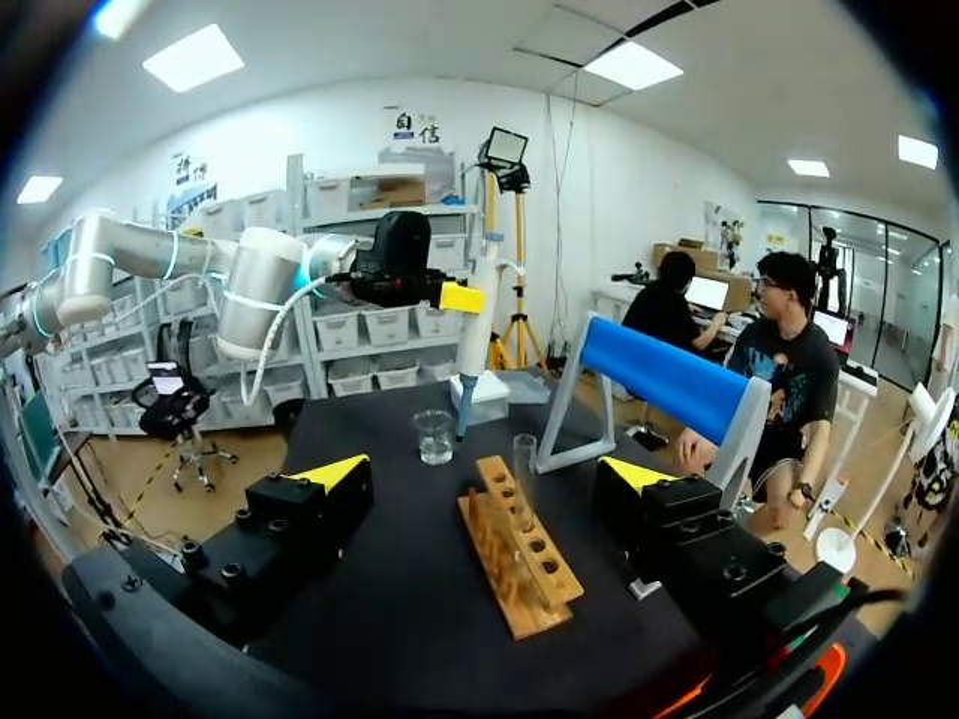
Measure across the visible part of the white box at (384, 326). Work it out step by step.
Real size ≈ 25.3 cm
Endpoints: (367, 328), (408, 325)
Apparent size = √((408 - 367)² + (328 - 325)²) = 41 px
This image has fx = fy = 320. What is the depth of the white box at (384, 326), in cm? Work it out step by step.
Depth = focal length × real size / apparent size = 320 × 25.3 / 41 = 197.5 cm
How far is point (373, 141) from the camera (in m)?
1.93
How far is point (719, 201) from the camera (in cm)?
321.4
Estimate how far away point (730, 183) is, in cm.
319.9
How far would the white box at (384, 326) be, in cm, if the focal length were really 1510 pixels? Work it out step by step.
Depth = focal length × real size / apparent size = 1510 × 25.3 / 41 = 931.8 cm
